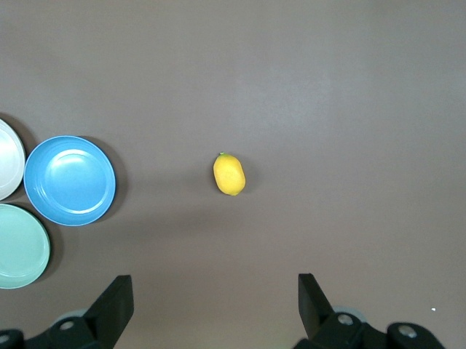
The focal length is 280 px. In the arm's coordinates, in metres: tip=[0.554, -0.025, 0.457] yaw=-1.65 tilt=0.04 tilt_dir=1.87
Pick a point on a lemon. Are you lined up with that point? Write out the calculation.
Lemon: pixel (228, 174)
Going straight down, the gripper lands at: (234, 179)
Offset right in the picture ≈ -0.010 m
Offset up in the picture ≈ 0.011 m
Picture right, in the arm's axes = (cos(yaw), sin(yaw)) = (cos(-1.65), sin(-1.65)) = (-0.079, -0.997)
Picture up, in the arm's axes = (-sin(yaw), cos(yaw)) = (0.997, -0.079)
Move = offset right · picture right + offset up · picture up = -0.010 · (-0.079, -0.997) + 0.011 · (0.997, -0.079) = (0.012, 0.009) m
Goal = tip + move = (0.554, -0.025) + (0.012, 0.009) = (0.566, -0.016) m
Length of the move = √(0.012² + 0.009²) = 0.015 m
Lined up (within 0.02 m)? 0.015 < 0.02, so yes
